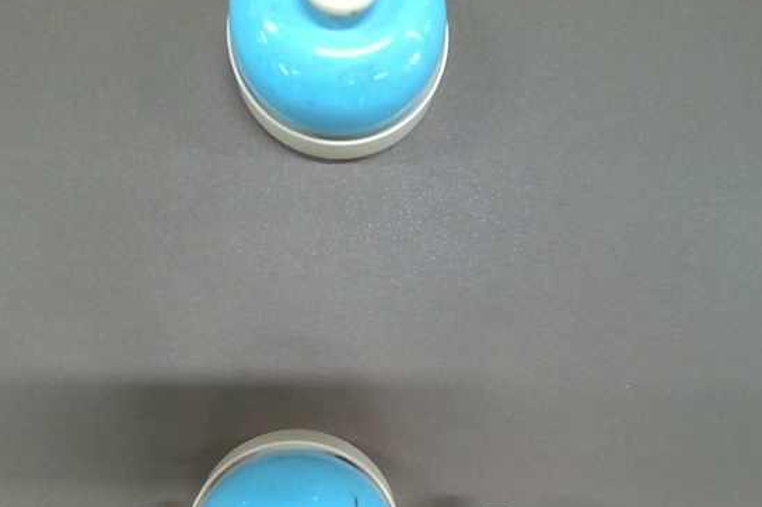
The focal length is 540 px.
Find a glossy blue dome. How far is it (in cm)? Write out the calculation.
Pixel: (336, 77)
Endpoints: (234, 61), (439, 61)
Size in the image = 439 - 234 = 205 px
Real size ≈ 5.4 cm
Distance from the camera = focal length × real size / size in the image = 540 × 5.4 / 205 = 14.2 cm
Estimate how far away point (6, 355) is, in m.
0.161
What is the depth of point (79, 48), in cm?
15.9
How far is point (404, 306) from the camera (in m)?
0.168
